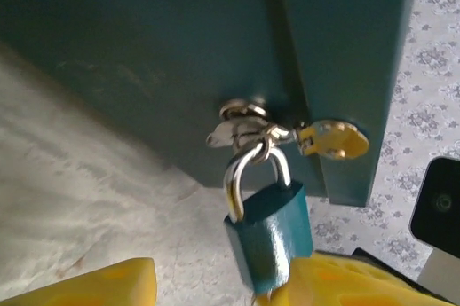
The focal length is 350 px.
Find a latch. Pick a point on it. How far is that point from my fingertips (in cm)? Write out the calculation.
Where the fingertips would meet: pixel (221, 276), depth ≈ 9.3 cm
Latch: pixel (337, 140), depth ≈ 8.3 cm
Forward = object depth - fingertip depth = 8.3 - 9.3 = -1.0 cm
Right of the fingertips ≈ 2.8 cm
Down from the fingertips ≈ -3.6 cm
Total distance = √(forward² + right² + down²) = √((-1.0)² + 2.8² + (-3.6)²) = 4.7 cm
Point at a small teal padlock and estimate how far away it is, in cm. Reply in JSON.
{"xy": [268, 229], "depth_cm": 9.1}
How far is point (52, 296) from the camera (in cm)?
6.9
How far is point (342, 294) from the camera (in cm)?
6.9
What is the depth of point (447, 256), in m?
0.156
